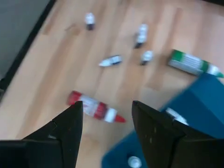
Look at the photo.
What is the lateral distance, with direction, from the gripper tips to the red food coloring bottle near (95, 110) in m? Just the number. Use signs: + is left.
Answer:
0.012
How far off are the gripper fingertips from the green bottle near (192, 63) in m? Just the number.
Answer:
0.285
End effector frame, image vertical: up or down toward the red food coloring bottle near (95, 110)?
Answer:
down
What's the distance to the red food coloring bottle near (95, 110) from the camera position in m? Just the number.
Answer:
0.288
